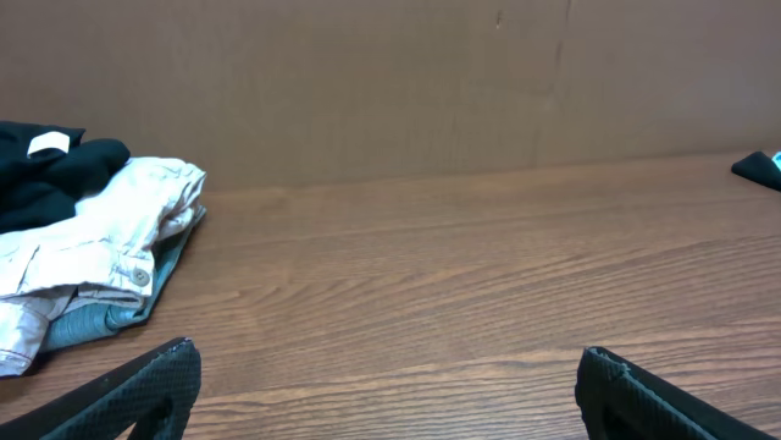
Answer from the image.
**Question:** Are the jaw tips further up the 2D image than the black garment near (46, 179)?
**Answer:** No.

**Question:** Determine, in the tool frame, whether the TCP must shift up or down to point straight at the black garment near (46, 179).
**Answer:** It's down.

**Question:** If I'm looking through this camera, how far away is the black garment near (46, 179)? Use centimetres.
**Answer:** Somewhere near 37.6 cm.

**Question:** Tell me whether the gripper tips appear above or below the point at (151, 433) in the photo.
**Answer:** In the photo, the gripper tips are above the point at (151, 433).

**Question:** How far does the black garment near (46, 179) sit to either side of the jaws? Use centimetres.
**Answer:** It's 33.0 cm left.

